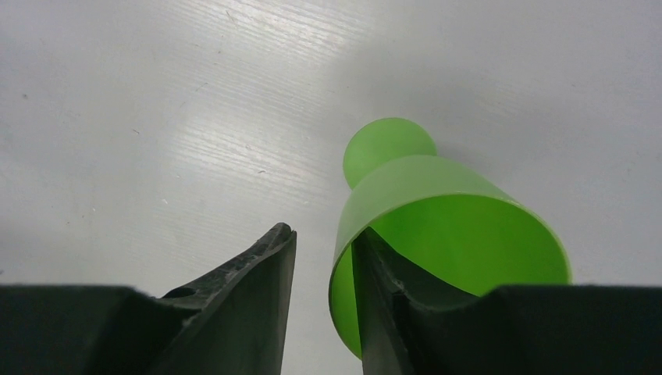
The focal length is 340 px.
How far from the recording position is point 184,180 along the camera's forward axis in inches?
11.41

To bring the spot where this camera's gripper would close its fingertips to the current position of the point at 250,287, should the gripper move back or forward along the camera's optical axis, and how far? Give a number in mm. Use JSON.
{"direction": "back", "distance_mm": 73}

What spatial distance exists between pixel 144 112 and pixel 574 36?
329 mm

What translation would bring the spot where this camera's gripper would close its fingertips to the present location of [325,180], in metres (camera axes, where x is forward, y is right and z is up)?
(0.134, 0.000, 0.023)

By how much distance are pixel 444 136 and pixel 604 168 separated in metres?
0.133

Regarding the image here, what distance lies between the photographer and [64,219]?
1.014 feet

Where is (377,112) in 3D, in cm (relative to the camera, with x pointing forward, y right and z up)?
(26.1, 3.8, 5.7)

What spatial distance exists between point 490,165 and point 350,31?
0.498ft

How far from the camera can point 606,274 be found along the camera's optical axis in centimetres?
30.2

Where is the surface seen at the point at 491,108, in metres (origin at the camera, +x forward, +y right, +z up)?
(0.256, 0.124, 0.059)

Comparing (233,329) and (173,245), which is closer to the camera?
(233,329)

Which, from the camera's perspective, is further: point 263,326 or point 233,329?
point 263,326

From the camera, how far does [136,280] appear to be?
13.00 inches

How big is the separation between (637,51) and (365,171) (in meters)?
0.210

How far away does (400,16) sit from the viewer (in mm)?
237

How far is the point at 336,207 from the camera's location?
0.957ft

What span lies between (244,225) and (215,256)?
0.046 metres

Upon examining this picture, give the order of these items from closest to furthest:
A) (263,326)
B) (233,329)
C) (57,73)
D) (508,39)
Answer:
(233,329), (263,326), (508,39), (57,73)

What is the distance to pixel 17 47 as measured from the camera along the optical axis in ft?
0.842

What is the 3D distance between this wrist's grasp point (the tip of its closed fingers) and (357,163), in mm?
133

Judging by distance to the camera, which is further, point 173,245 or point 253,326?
point 173,245

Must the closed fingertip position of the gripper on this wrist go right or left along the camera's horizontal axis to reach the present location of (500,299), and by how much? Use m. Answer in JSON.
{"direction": "right", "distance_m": 0.019}

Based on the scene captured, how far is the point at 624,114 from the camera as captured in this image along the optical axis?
0.252 m

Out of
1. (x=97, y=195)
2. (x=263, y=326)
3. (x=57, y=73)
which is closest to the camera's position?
(x=263, y=326)

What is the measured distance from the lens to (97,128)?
0.277 metres

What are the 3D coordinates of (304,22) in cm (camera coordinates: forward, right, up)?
(24.1, -1.8, 11.8)

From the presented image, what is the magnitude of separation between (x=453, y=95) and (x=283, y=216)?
0.170 metres
